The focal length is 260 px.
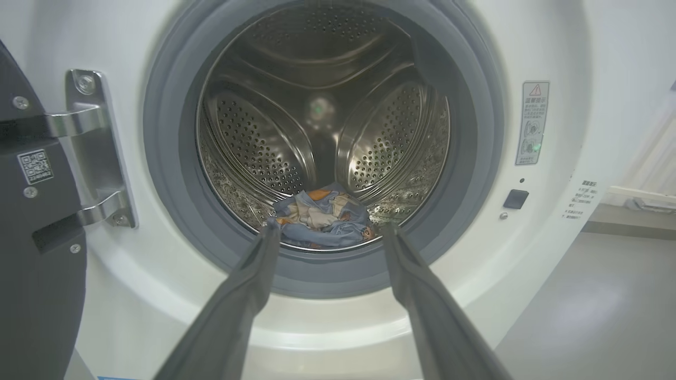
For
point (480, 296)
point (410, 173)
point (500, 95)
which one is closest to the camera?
point (500, 95)

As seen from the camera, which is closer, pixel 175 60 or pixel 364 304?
pixel 175 60

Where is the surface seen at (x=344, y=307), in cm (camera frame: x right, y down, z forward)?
(0.6, 14.0, 34.2)

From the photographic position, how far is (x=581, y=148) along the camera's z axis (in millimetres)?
241

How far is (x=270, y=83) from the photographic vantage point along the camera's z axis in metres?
0.527

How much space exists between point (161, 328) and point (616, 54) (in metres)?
0.532

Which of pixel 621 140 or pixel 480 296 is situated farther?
pixel 480 296

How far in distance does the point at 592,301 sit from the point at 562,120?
3.332 feet

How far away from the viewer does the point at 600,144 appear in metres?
0.239

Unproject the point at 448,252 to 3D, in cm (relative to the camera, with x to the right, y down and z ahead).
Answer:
(13.4, 6.1, 31.6)

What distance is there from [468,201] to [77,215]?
1.182 ft

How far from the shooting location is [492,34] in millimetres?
202

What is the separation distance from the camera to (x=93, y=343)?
0.987 feet

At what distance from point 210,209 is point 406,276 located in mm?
276

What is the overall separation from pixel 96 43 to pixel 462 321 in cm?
27.9

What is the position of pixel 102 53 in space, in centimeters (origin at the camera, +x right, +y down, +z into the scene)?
(-17.7, -11.2, 17.9)

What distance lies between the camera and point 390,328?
358mm

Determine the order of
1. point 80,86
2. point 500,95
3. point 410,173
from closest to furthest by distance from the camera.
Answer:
point 80,86, point 500,95, point 410,173

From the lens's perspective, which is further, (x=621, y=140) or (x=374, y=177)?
(x=374, y=177)

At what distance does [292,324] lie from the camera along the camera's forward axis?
344mm

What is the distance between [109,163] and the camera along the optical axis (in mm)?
213

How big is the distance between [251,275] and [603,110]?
1.062ft

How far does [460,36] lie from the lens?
198 millimetres
